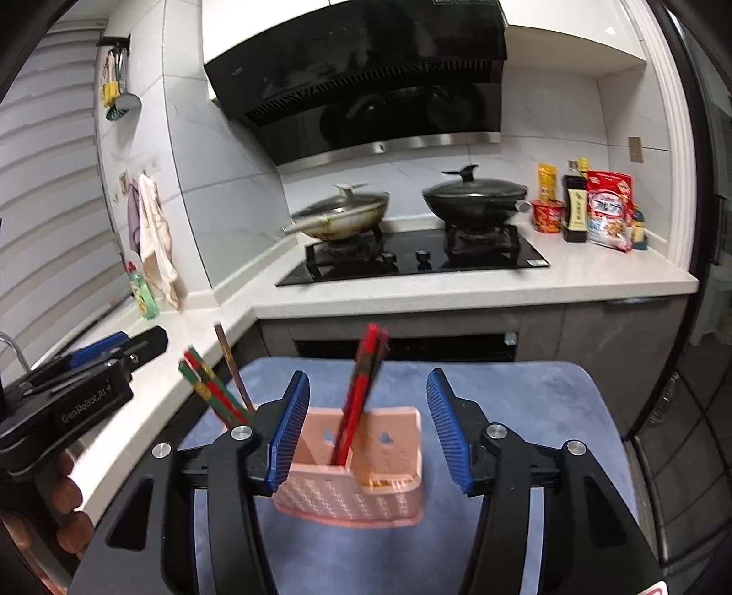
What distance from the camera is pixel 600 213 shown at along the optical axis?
0.64 m

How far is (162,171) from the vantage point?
1.915ft

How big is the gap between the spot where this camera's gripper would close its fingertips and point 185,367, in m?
0.17

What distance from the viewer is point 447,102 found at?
0.73m

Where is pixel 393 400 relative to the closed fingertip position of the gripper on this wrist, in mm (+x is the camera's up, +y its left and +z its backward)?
(-111, -39, -305)

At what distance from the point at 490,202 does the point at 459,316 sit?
0.967 ft

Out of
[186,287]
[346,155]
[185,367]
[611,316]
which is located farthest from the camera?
[346,155]

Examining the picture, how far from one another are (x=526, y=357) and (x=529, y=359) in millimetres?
12

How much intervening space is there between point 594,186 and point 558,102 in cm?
42.7

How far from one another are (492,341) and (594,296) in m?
0.28

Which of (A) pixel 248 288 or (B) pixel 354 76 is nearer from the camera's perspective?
(B) pixel 354 76

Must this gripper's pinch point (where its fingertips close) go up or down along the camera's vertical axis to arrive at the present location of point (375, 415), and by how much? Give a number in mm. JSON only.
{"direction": "down", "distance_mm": 60}

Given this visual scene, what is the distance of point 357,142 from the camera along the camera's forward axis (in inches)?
36.20

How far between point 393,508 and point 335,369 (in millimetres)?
319

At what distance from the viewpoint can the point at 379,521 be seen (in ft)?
0.82

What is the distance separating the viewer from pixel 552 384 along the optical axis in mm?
381

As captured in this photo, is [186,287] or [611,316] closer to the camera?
[611,316]

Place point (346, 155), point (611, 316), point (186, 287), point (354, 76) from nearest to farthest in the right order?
1. point (611, 316)
2. point (354, 76)
3. point (186, 287)
4. point (346, 155)

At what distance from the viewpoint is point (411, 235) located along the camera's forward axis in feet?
3.25

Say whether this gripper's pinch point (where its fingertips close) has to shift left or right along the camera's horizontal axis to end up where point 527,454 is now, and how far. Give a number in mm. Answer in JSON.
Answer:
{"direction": "right", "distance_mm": 45}

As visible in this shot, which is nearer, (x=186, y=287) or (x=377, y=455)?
(x=377, y=455)

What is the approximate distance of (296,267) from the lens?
917 millimetres

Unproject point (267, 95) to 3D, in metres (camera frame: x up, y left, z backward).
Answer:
(0.663, 0.313, -0.660)

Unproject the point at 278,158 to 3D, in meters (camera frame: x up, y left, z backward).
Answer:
(0.602, 0.360, -0.986)

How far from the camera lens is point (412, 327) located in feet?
2.17

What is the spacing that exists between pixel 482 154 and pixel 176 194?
3.448 ft

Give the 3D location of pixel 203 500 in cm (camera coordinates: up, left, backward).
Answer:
(-27.9, 23.8, -28.9)
